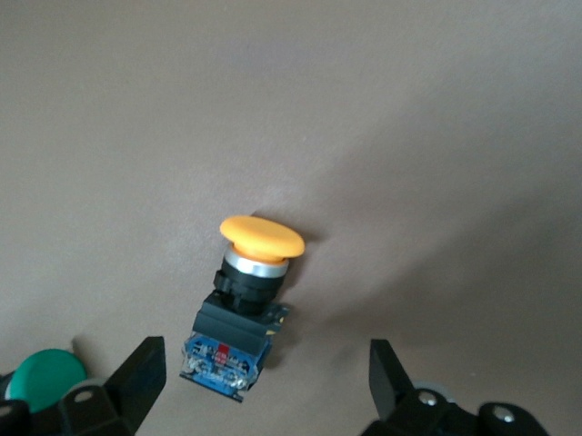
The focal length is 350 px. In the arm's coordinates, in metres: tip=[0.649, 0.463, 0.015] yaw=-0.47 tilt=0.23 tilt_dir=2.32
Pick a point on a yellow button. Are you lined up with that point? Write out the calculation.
Yellow button: pixel (261, 240)
Where the gripper would land: (270, 347)
Gap right in the image: about 0.000 m
Gap up in the image: about 0.051 m
Image right, in the arm's axes = (cos(yaw), sin(yaw)) = (cos(-0.47), sin(-0.47)) = (0.892, -0.453)
Image up, in the arm's axes = (-sin(yaw), cos(yaw)) = (0.453, 0.892)
Move = gap right * image right + gap up * image up = 0.000 * (0.892, -0.453) + 0.051 * (0.453, 0.892) = (0.023, 0.045) m
Goal = tip + move = (0.649, 0.463) + (0.023, 0.045) = (0.672, 0.508) m
Distance to move = sqrt(0.023^2 + 0.045^2) = 0.051 m
Lined up (within 0.02 m)? 0.051 >= 0.02, so no
